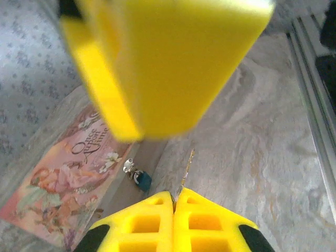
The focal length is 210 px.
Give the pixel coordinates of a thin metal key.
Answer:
(187, 171)

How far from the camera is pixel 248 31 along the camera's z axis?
0.142 ft

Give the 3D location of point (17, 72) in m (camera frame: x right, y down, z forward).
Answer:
(-0.453, -0.158, 0.601)

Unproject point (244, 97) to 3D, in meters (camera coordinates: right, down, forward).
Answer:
(0.152, -0.059, 0.420)

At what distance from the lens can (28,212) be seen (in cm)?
28.6

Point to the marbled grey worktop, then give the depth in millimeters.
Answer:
(262, 157), 317 millimeters

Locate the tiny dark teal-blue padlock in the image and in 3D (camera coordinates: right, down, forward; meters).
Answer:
(142, 181), at (-0.044, 0.085, 0.318)

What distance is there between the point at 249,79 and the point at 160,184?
0.296 meters

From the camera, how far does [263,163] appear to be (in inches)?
12.24

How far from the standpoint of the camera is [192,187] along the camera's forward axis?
325mm

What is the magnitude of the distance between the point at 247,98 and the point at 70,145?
34.8cm

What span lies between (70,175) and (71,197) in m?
0.042

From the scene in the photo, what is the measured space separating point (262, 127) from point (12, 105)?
2.147 feet

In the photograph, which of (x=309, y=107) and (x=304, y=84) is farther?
(x=304, y=84)

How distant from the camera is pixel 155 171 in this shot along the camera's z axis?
37.0 centimetres

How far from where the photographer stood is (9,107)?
1.889ft

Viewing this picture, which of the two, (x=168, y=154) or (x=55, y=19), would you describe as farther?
(x=55, y=19)

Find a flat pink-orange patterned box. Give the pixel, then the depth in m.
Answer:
(68,194), 0.286 m

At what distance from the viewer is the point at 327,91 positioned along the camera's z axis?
0.360 m

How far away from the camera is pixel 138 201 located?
1.087 ft

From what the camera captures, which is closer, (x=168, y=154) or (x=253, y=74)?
(x=168, y=154)
